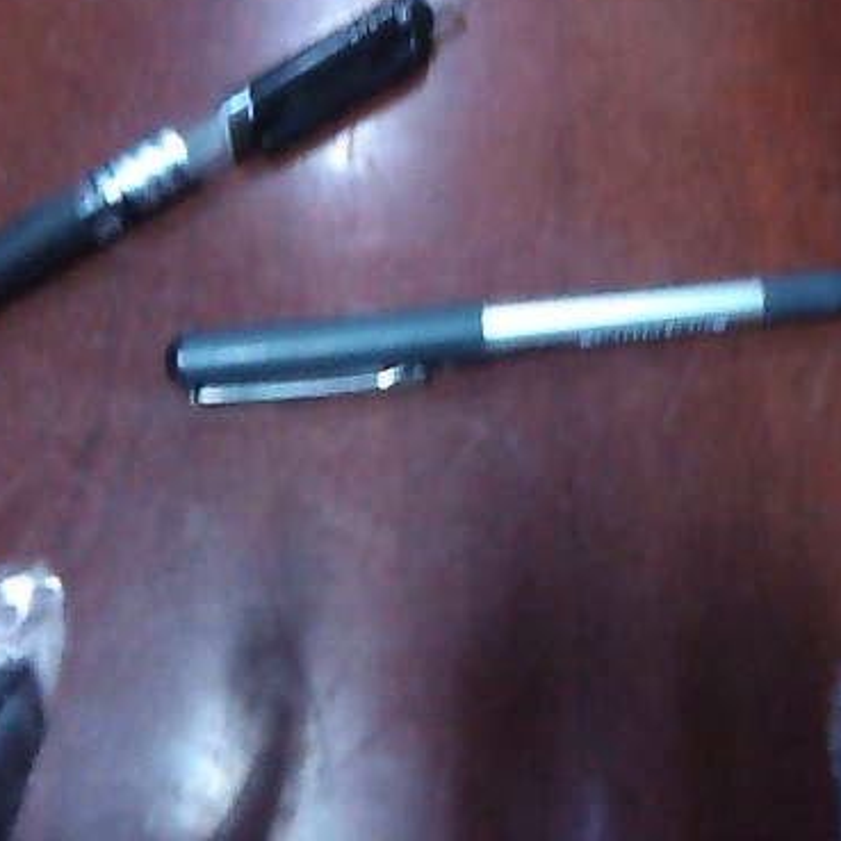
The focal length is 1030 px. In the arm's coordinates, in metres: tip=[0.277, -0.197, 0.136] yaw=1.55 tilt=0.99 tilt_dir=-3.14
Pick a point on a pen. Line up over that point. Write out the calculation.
Pen: at (372, 352)
Spot straight below the gripper: (491, 772)
Error right in the image ≈ -0.024 m
Error up in the image ≈ 0.071 m
Image right, in the arm's axes = (cos(yaw), sin(yaw)) = (cos(1.55), sin(1.55)) = (0.021, 1.000)
Image up, in the arm's axes = (-sin(yaw), cos(yaw)) = (-1.000, 0.021)
Move = error right · image right + error up · image up = -0.024 · (0.021, 1.000) + 0.071 · (-1.000, 0.021) = (-0.072, -0.023) m
New position = tip + move = (0.277, -0.197) + (-0.072, -0.023) = (0.205, -0.220) m
Distance to move = √((-0.072)² + (-0.023)²) = 0.076 m
Lined up before moving (within 0.02 m)? 0.076 ≥ 0.02, so no
